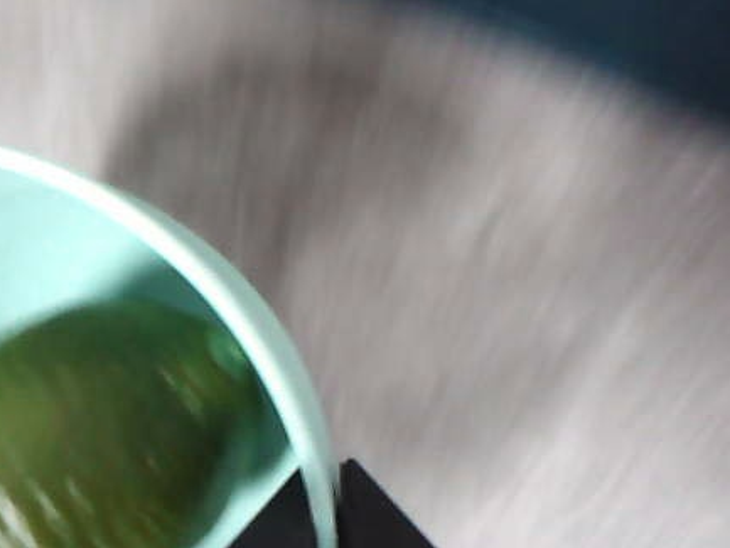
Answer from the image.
Tell me the distance from the viewpoint to the surface at <606, 543>. Give it in centimeters. Reply in plain English.
Close to 16 centimetres.
Does the surface at <311, 363> lie beyond 40 centimetres of the camera? Answer yes or no.
No.
Depth of the surface at <429, 454> from the viewer, in centimeters? Reply in plain English.
Roughly 17 centimetres from the viewpoint.
